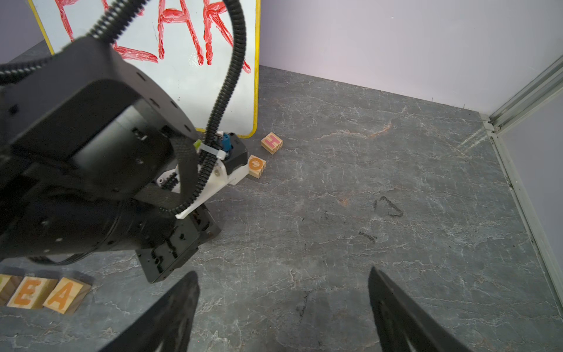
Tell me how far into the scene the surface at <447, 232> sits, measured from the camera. 321 mm
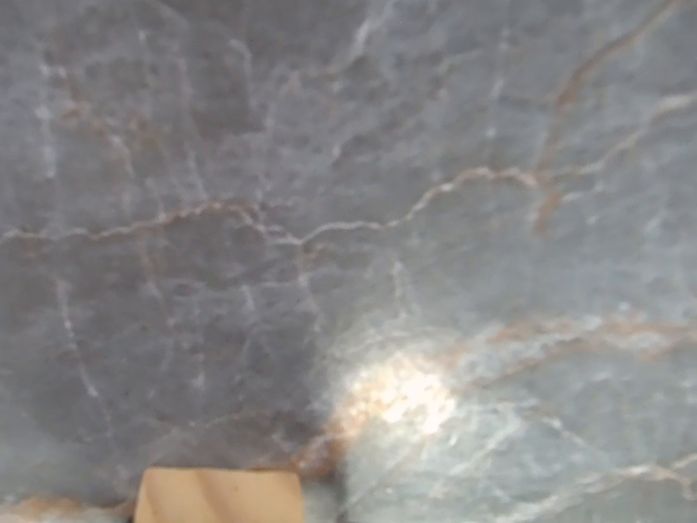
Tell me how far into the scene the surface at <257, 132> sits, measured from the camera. 74 mm
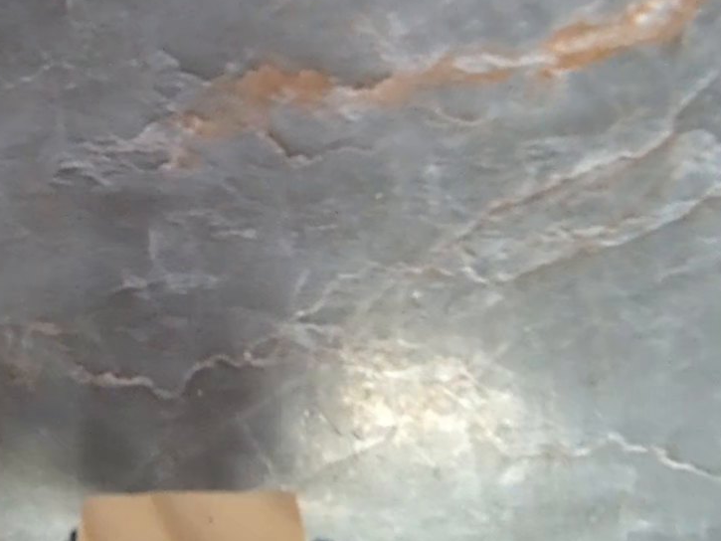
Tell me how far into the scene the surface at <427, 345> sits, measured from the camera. 117 mm
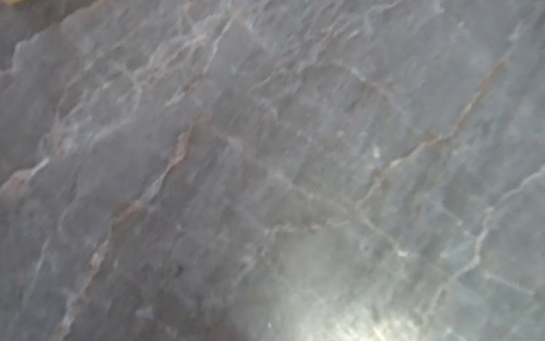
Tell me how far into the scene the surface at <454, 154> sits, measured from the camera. 108 mm
